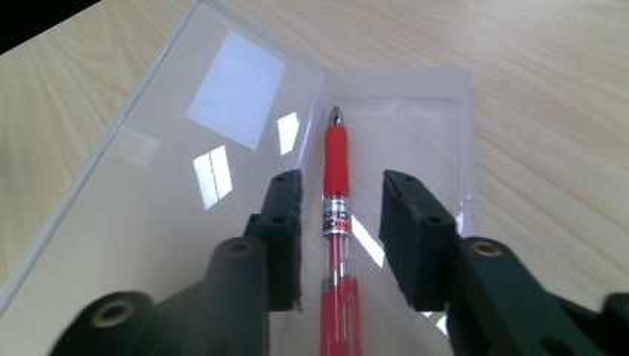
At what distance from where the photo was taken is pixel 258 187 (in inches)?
5.48

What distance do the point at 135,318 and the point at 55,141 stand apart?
225 mm

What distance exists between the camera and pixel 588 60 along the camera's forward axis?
17.2 centimetres

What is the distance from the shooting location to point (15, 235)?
18.2 centimetres

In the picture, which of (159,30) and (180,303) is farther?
(159,30)

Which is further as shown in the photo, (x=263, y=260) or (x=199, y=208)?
(x=199, y=208)

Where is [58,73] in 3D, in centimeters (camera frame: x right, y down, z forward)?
(-21.1, -8.6, 26.4)

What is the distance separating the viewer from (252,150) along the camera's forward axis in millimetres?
142

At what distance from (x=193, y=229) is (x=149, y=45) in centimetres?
21.3

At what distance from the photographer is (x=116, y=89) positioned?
237 millimetres

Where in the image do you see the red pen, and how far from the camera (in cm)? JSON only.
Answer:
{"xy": [334, 223], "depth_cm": 13.6}

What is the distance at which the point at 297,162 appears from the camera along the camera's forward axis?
0.158 m

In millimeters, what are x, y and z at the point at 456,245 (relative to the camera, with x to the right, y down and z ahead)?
(32, 15, 73)

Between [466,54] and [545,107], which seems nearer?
[545,107]

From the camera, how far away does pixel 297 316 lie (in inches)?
5.13

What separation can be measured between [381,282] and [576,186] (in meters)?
0.094

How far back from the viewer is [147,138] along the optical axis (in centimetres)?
11.7

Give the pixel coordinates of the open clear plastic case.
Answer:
[223, 149]

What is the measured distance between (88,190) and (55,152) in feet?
0.499
